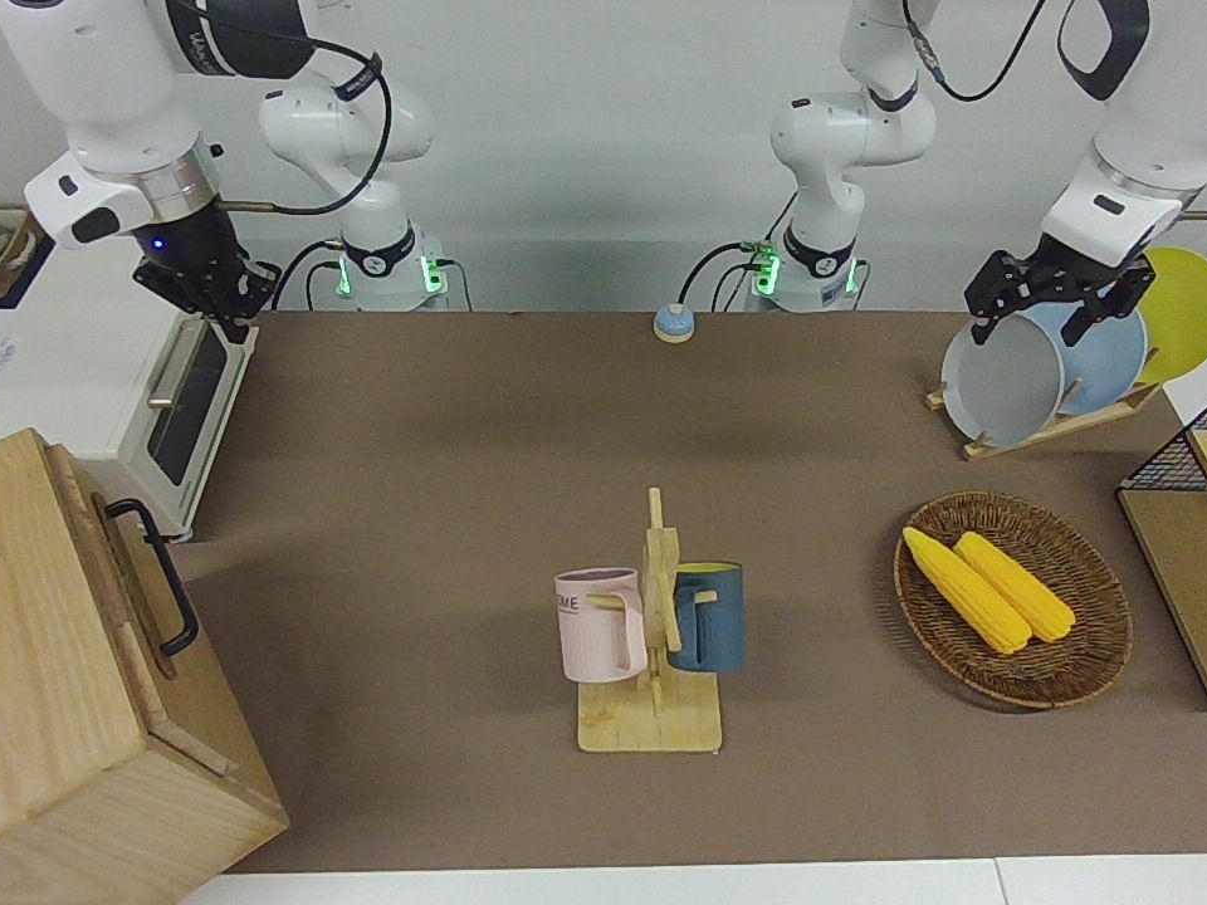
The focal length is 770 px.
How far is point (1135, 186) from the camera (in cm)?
57.7
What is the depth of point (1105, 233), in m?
0.576
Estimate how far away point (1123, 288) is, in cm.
71.2
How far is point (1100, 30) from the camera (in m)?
0.569
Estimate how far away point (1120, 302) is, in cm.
71.6
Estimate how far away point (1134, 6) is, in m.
0.546
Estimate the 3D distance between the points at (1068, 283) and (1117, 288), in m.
0.075
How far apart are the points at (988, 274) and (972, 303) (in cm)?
3.1
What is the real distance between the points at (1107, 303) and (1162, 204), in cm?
17.3
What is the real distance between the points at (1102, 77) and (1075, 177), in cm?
7.1
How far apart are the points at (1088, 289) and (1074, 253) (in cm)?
6.1
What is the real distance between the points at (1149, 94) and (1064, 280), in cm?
18.2
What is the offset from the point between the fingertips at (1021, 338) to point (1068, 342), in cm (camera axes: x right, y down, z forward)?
4.3, 0.5, -0.7
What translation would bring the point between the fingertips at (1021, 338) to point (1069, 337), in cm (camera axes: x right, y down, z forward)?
4.4, 0.0, -0.7
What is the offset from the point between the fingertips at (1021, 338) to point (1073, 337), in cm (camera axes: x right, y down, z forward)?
4.4, 0.1, -1.3
